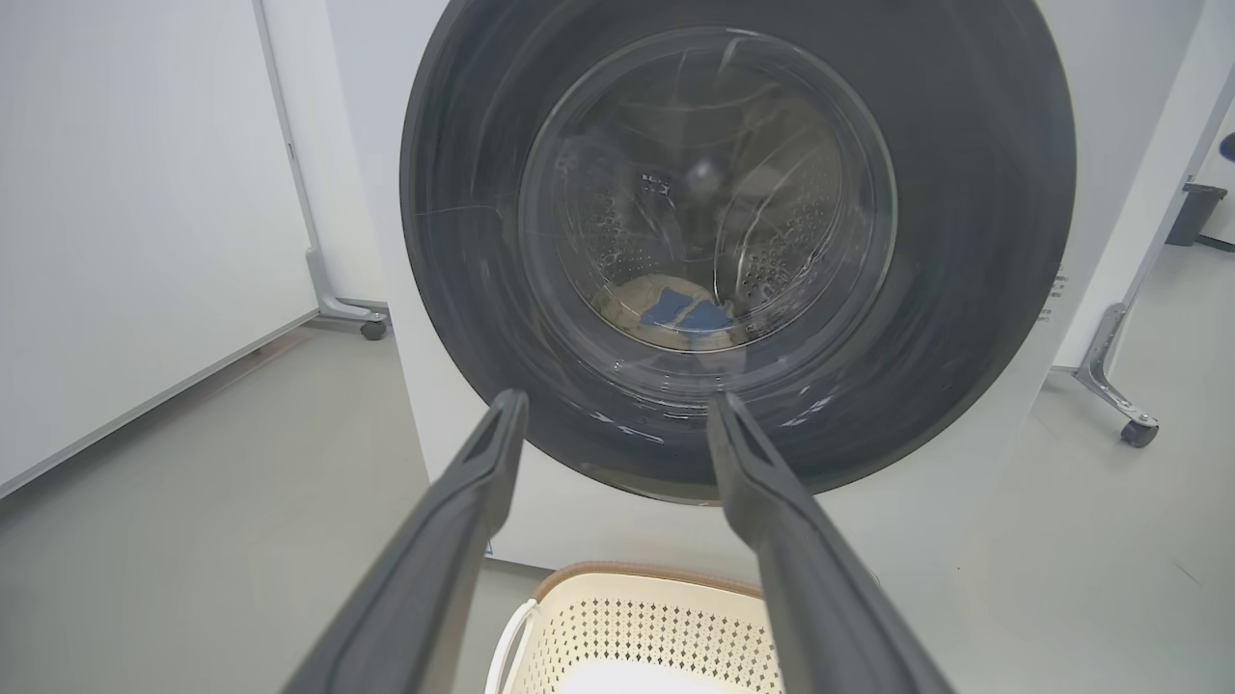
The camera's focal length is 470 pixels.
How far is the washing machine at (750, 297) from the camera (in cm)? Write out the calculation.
Real size ≈ 56.8 cm
Edge pixels: (390, 297), (1078, 297)
Size in pixels = 1078 − 390 = 688 px
Distance = focal length × real size / size in pixels = 470 × 56.8 / 688 = 38.8 cm
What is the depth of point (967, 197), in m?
0.30
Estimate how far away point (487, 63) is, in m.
0.32
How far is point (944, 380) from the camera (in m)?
0.34
